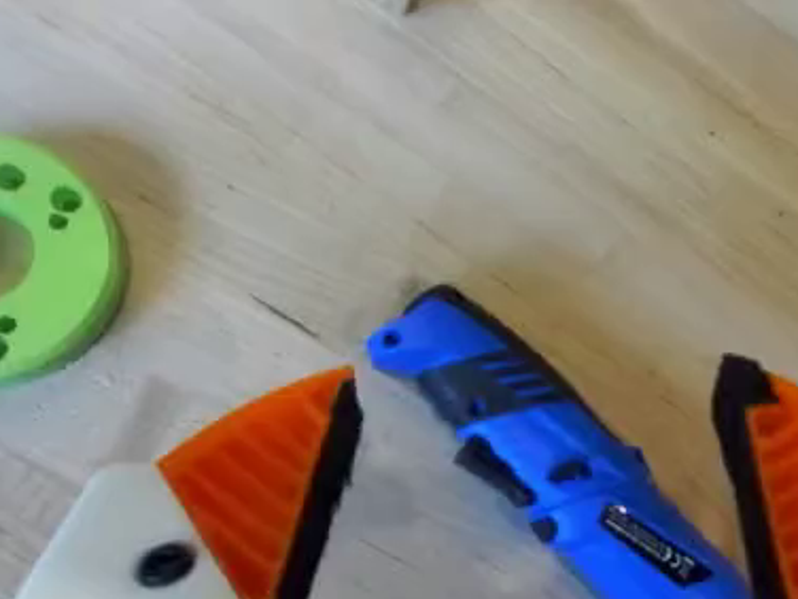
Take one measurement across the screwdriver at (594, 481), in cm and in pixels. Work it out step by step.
Real size ≈ 5.1 cm
Endpoints: (541, 538), (629, 446)
Size in pixels = √((629 - 541)² + (538 - 446)²) = 127 px
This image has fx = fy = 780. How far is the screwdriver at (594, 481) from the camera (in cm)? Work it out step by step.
Depth = focal length × real size / size in pixels = 780 × 5.1 / 127 = 31.3 cm
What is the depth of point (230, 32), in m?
0.34
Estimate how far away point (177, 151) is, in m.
0.32
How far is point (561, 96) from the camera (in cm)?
38.7
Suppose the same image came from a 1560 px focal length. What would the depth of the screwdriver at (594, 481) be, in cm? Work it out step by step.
Depth = focal length × real size / size in pixels = 1560 × 5.1 / 127 = 62.6 cm
